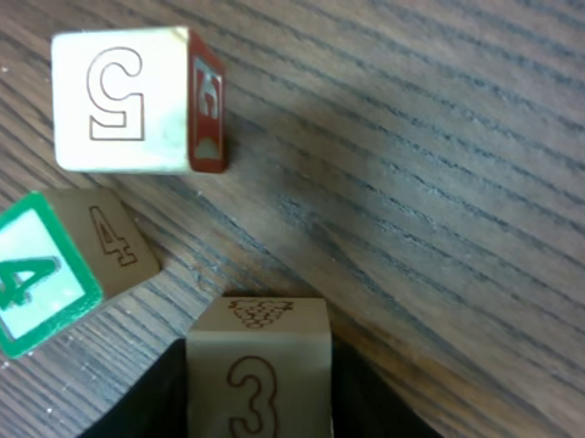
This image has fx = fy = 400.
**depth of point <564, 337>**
10.6cm

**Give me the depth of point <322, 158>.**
10.8cm

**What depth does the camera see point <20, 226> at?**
8.5cm

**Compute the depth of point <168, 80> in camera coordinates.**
8.0cm

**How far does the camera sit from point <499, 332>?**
10.7cm

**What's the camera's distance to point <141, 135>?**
8.1cm

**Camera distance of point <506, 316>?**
10.7cm

